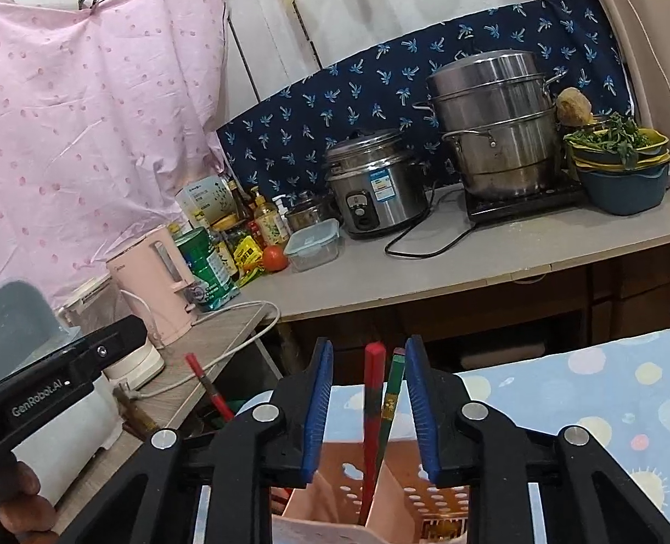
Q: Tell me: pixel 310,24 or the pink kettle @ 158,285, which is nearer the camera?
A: The pink kettle @ 158,285.
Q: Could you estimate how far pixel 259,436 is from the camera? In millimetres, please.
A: About 72 millimetres.
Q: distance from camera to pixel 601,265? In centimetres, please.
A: About 55.3 centimetres.
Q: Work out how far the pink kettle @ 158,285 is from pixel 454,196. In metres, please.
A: About 0.852 metres.
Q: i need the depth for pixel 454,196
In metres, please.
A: About 0.971 metres.
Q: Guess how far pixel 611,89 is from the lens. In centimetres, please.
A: About 61.1 centimetres.
